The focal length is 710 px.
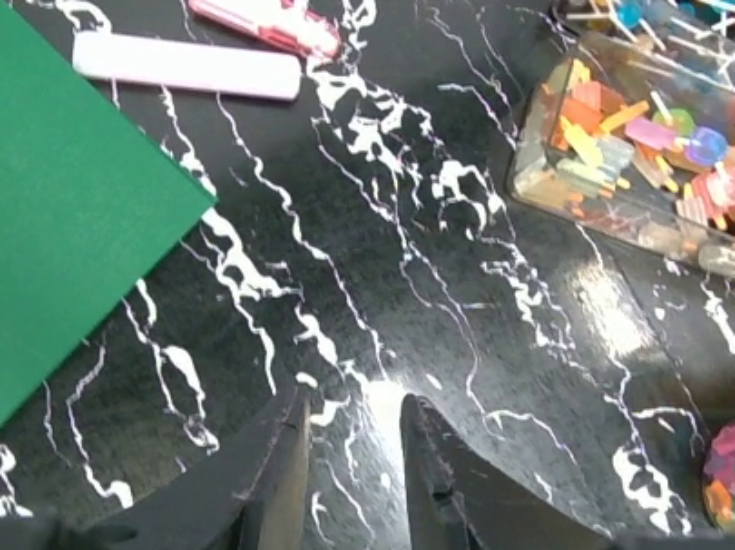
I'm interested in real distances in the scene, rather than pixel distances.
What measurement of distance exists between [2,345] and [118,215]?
0.285 ft

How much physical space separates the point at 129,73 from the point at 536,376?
0.904 ft

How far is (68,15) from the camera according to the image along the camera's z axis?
0.389 m

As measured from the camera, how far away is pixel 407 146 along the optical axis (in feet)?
1.338

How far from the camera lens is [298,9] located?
0.401 m

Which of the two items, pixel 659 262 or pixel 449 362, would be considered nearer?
pixel 449 362

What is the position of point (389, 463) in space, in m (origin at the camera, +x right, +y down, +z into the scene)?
(0.012, 0.101, 0.375)

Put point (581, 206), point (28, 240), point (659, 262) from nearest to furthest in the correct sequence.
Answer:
point (28, 240) → point (581, 206) → point (659, 262)

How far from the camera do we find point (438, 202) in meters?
0.405

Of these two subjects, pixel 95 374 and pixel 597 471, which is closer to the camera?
pixel 95 374

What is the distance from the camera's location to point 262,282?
0.381m

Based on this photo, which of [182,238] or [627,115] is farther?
[627,115]

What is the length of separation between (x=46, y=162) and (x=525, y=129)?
0.260 metres

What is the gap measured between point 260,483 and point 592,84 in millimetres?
368

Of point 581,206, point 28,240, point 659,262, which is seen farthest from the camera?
point 659,262

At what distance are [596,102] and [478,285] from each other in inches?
4.84

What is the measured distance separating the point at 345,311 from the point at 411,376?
50 mm

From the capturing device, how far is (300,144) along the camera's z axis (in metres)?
0.397

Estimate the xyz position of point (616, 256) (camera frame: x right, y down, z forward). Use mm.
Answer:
(146, -10, 418)

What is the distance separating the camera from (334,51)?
1.326 ft

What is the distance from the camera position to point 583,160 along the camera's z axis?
0.402 m

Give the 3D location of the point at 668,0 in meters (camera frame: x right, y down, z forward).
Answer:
(0.179, -0.163, 0.429)

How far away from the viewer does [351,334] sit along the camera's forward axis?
1.259 feet
